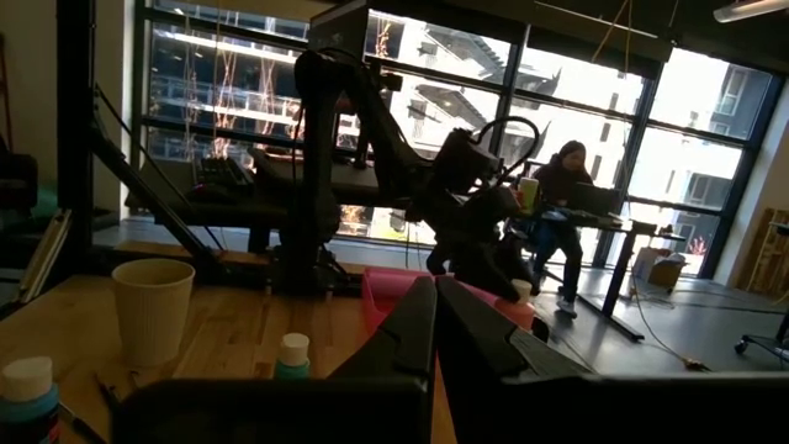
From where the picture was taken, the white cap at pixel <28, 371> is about 28.9 centimetres away.
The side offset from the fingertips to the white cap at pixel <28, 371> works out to 28.1 centimetres left.
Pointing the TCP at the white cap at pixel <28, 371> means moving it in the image down.
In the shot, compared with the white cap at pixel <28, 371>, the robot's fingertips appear higher.
